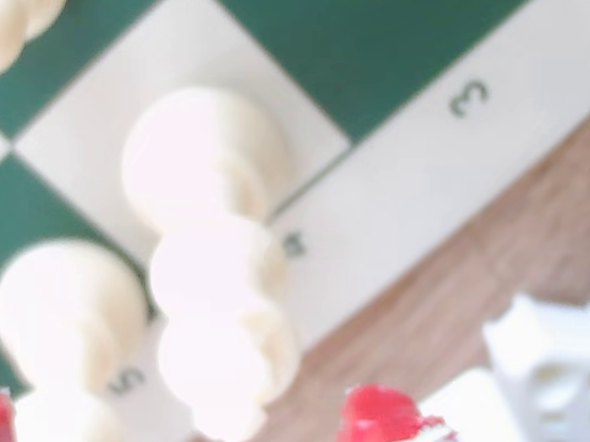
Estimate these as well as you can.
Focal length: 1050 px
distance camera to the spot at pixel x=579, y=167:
17.1 cm
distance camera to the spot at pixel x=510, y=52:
15.8 cm
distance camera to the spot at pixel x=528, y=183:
17.1 cm
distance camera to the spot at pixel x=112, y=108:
15.3 cm
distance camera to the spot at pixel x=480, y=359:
18.7 cm
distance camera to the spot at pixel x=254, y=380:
11.0 cm
